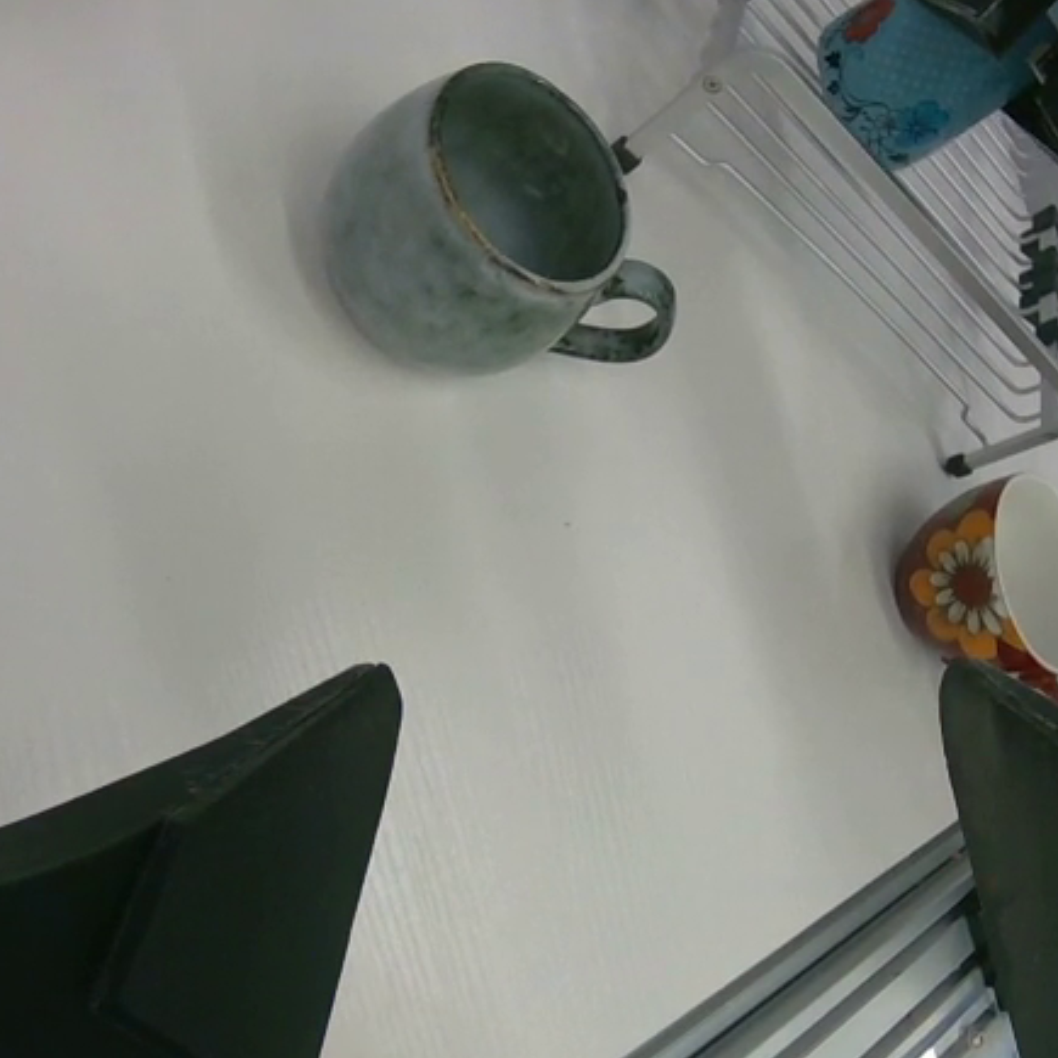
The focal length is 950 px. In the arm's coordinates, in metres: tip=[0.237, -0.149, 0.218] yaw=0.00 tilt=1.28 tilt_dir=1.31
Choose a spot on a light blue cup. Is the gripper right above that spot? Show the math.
Light blue cup: pixel (908, 81)
Spot straight below the gripper: (244, 776)
Offset right in the image ≈ 0.232 m
Offset up in the image ≈ 0.341 m
Image right, in the arm's axes = (cos(yaw), sin(yaw)) = (cos(0.00), sin(0.00)) = (1.000, 0.000)
Image up, in the arm's axes = (-sin(yaw), cos(yaw)) = (0.000, 1.000)
Move = offset right × image right + offset up × image up = 0.232 × (1.000, 0.000) + 0.341 × (0.000, 1.000) = (0.232, 0.341) m
Goal = tip + move = (0.237, -0.149) + (0.232, 0.341) = (0.469, 0.192) m
Distance to move = √(0.232² + 0.341²) = 0.412 m
Lined up (within 0.02 m)? 0.412 ≥ 0.02, so no
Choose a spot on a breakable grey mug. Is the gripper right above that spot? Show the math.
Breakable grey mug: pixel (421, 215)
Spot straight below the gripper: (244, 776)
Offset right in the image ≈ 0.004 m
Offset up in the image ≈ 0.163 m
Image right, in the arm's axes = (cos(yaw), sin(yaw)) = (cos(0.00), sin(0.00)) = (1.000, 0.000)
Image up, in the arm's axes = (-sin(yaw), cos(yaw)) = (0.000, 1.000)
Move = offset right × image right + offset up × image up = 0.004 × (1.000, 0.000) + 0.163 × (0.000, 1.000) = (0.004, 0.163) m
Goal = tip + move = (0.237, -0.149) + (0.004, 0.163) = (0.241, 0.014) m
Distance to move = √(0.004² + 0.163²) = 0.163 m
Lined up (within 0.02 m)? 0.163 ≥ 0.02, so no
